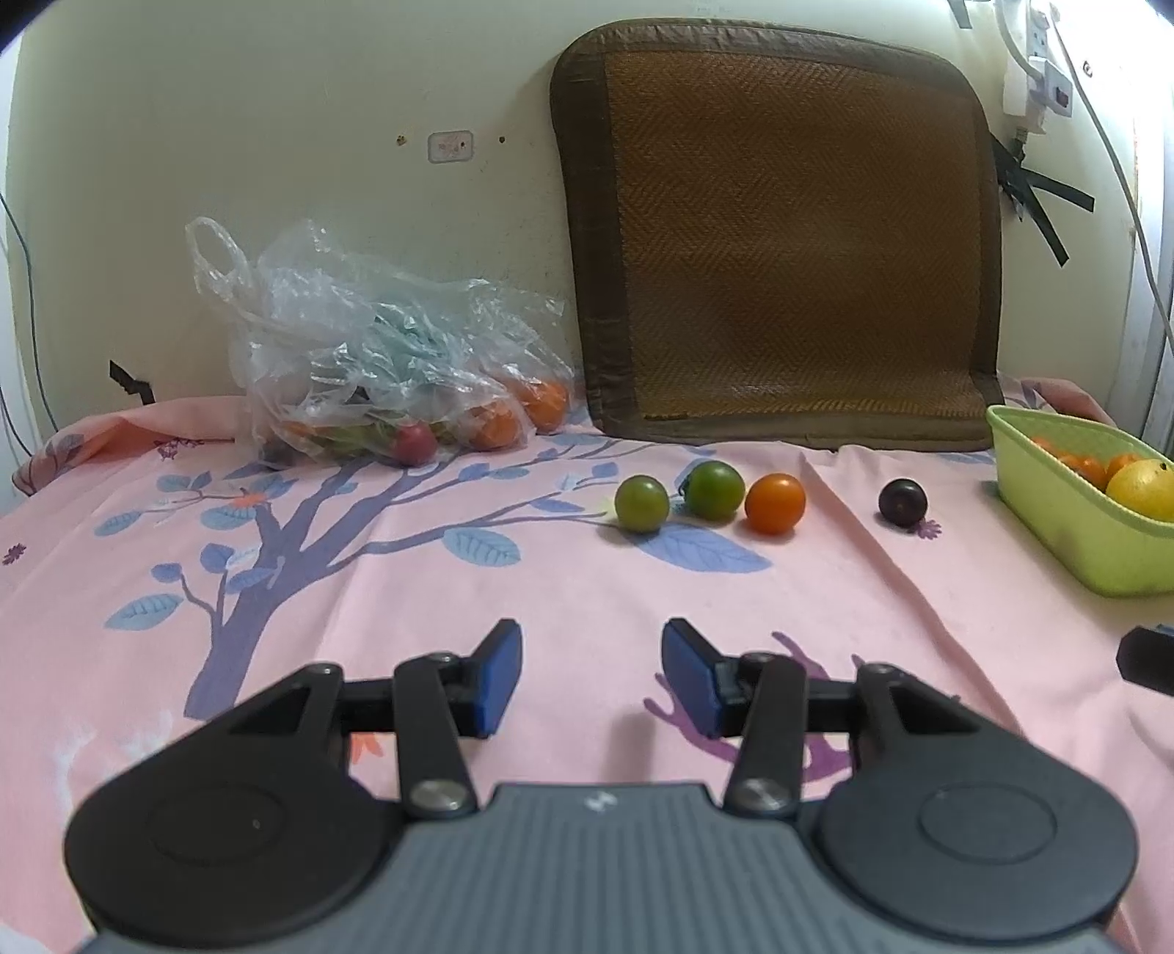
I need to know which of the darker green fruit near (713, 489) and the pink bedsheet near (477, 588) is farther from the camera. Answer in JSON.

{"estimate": "darker green fruit"}

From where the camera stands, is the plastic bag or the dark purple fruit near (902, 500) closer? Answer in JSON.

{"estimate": "dark purple fruit"}

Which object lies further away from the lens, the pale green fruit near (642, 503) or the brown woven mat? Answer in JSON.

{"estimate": "brown woven mat"}

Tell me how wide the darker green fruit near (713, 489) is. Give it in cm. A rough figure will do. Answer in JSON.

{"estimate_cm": 3}

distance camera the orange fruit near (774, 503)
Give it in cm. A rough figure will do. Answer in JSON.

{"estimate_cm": 25}

